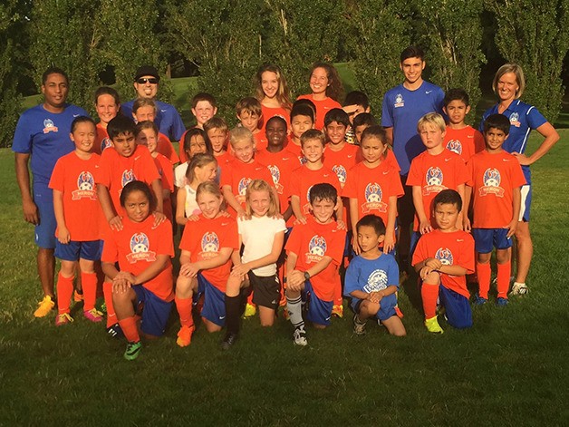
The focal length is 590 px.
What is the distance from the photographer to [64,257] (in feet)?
19.8

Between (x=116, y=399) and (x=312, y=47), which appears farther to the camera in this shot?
(x=312, y=47)

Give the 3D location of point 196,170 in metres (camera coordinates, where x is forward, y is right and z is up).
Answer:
(6.02, -0.90, 0.43)

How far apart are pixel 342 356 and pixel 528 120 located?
331cm

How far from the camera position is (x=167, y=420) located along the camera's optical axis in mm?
4102

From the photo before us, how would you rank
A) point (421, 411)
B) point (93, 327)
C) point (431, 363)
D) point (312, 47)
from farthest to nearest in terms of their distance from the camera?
point (312, 47) → point (93, 327) → point (431, 363) → point (421, 411)

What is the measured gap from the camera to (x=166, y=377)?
15.5 feet

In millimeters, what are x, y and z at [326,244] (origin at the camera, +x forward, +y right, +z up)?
(5711, 408, -298)

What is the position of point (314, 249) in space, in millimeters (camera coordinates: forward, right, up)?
(5727, 295, -352)

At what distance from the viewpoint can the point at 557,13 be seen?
24.3 m

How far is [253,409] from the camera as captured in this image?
13.9 feet

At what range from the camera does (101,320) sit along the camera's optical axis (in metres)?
6.01

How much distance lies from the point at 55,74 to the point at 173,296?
2629 mm

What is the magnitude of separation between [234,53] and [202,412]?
22.4 m

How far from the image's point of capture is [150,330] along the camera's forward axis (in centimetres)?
553

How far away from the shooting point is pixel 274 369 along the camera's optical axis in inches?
193

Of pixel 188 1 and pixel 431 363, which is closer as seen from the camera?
pixel 431 363

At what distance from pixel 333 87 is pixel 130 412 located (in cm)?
492

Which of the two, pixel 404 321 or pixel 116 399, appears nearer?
pixel 116 399

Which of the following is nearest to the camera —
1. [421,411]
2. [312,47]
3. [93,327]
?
[421,411]

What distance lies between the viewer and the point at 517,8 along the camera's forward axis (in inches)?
929

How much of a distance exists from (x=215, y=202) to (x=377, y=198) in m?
1.69

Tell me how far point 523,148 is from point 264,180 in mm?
2976
